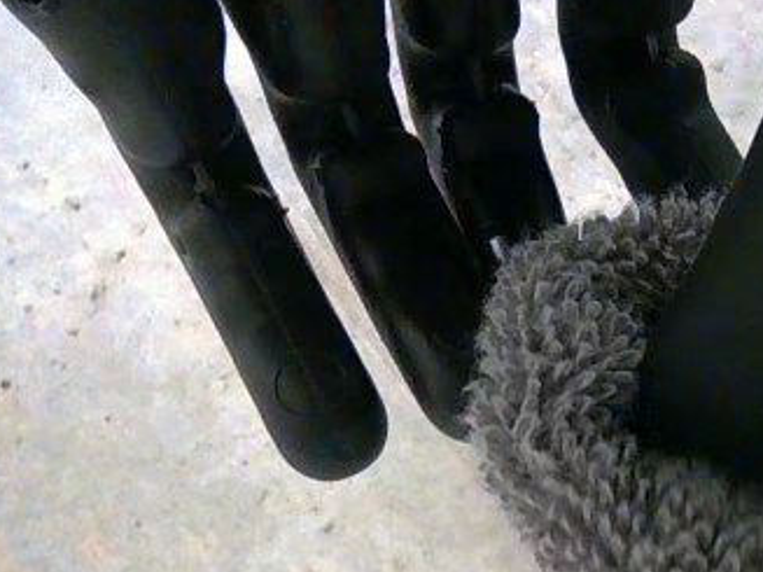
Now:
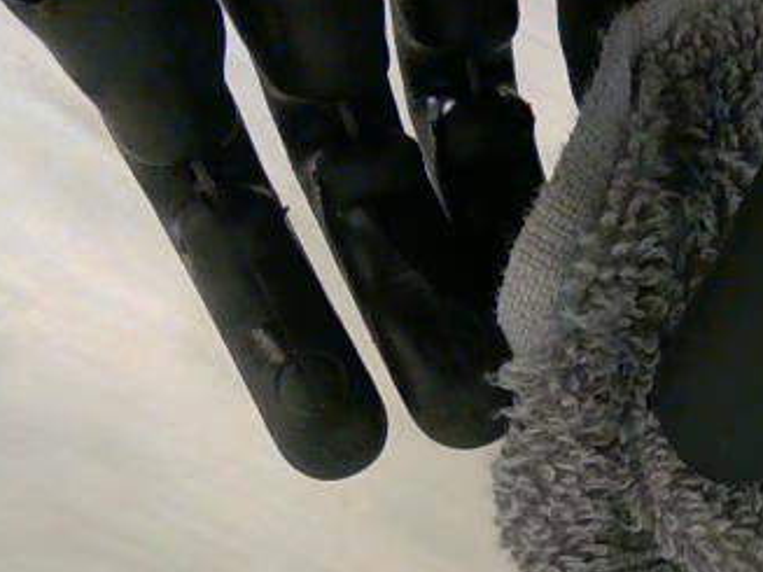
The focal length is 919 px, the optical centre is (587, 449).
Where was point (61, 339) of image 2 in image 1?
[181, 320]
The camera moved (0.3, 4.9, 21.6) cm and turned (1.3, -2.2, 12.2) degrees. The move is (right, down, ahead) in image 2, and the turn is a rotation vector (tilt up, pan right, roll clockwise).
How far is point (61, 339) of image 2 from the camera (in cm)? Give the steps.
Match in image 1: (181, 320)
Lens distortion: small
Without the rotation = (181, 320) rotated by (-1.3, 2.2, -12.2) degrees = (208, 426)
Shift in x = 208 − 61 = 147 px
Pixels from centre = 208 − 587 = -379 px
Depth = (focal length × move right − pixels from centre × move ahead) ÷ shift = (919 × 0.3 − (-379) × 21.6) ÷ 147 = (275.7 − (-8186.4)) ÷ 147 = 8462.1 ÷ 147 = 57.6 cm
